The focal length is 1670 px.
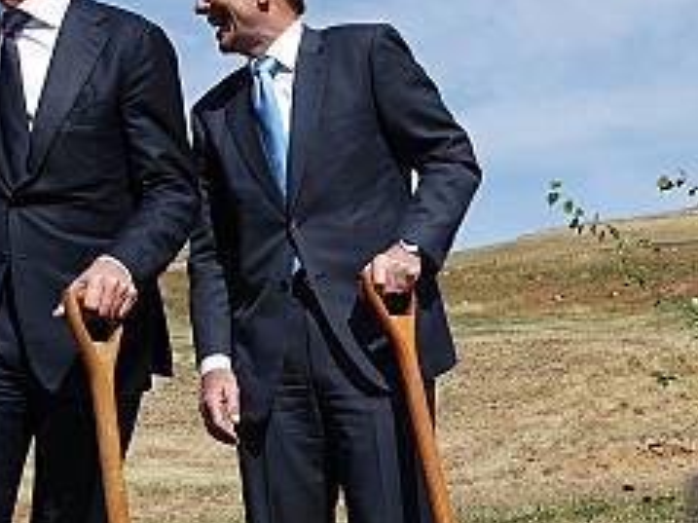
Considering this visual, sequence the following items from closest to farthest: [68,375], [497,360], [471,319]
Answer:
[68,375] → [497,360] → [471,319]

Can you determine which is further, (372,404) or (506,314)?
(506,314)

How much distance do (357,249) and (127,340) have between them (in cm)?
75

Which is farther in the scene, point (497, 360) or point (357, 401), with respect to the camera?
point (497, 360)

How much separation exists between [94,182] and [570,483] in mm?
13425

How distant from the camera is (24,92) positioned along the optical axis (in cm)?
513

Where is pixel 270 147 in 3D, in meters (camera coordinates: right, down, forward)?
(-0.24, -0.36, 5.33)

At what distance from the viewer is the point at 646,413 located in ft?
72.4

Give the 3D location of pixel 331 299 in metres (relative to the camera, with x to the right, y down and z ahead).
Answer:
(-0.05, 0.12, 5.14)

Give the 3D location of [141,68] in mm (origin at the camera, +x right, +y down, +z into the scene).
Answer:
(-621, -579, 5182)

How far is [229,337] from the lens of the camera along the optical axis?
5372mm

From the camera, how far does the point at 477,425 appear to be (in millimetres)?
23283

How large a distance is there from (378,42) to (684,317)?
4.67ft

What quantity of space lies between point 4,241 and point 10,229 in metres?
0.04

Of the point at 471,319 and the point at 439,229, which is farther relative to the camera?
the point at 471,319

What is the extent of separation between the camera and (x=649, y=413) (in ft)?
72.4

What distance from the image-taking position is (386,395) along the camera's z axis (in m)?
5.20

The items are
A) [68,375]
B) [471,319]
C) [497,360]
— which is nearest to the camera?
[68,375]

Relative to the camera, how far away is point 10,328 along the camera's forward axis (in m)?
5.01

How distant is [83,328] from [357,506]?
1.05m

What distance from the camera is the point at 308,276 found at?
5.17 metres

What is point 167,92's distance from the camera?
523 centimetres

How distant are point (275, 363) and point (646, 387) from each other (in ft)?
60.3
